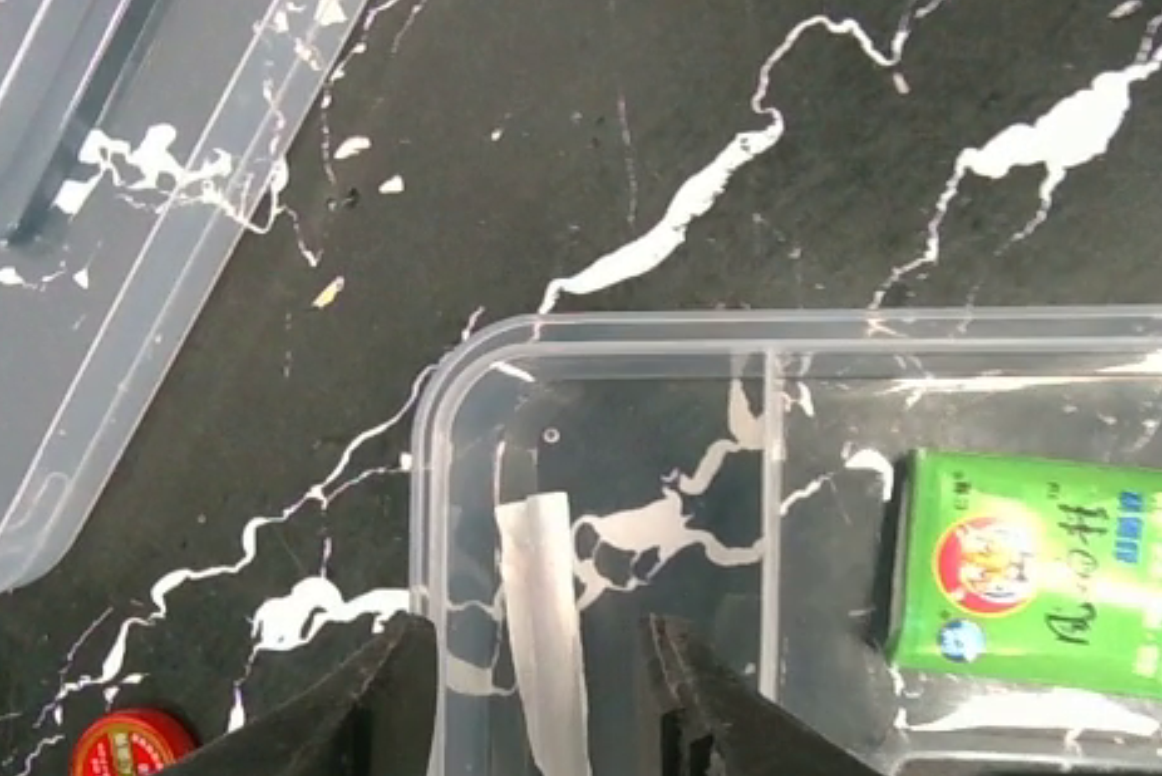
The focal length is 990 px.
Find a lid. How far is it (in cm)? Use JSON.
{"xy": [46, 104], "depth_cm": 20.5}
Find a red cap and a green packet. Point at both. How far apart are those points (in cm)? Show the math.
Red cap: at (129, 744), depth ~ 19.4 cm
Green packet: at (1128, 581), depth ~ 14.0 cm
Difference in the image plane ~ 17.1 cm
Depth difference = 19.4 - 14.0 = 5.4 cm
Total distance = sqrt(difference in the image plane**2 + depth difference**2) = sqrt(17.1**2 + 5.4**2) = 17.9 cm
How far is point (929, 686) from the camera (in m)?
0.167
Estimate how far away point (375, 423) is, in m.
0.190
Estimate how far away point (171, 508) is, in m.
0.200
